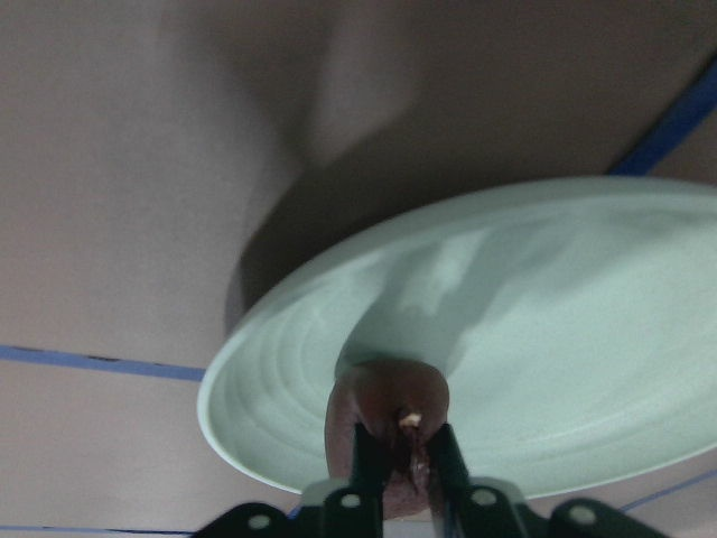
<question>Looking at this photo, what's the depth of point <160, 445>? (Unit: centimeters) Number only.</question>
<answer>23.7</answer>
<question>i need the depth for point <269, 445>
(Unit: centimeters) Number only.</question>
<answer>19.5</answer>
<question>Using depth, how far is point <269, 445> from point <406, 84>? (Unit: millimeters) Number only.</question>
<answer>146</answer>
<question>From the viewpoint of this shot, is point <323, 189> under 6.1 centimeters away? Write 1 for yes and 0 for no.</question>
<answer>0</answer>
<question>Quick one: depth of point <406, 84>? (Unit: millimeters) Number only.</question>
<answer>102</answer>
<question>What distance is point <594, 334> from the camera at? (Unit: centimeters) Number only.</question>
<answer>17.4</answer>
